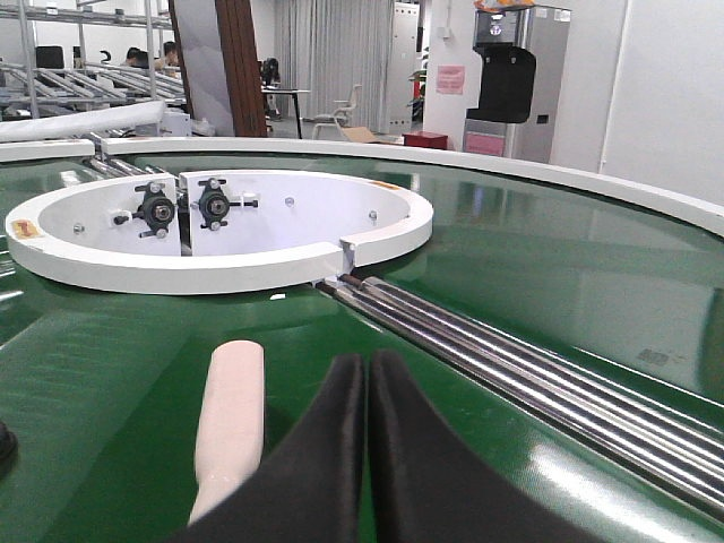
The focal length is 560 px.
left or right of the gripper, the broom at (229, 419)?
left
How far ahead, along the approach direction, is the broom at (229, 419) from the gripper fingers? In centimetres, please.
17.0
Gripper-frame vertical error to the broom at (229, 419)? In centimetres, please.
13.8 down
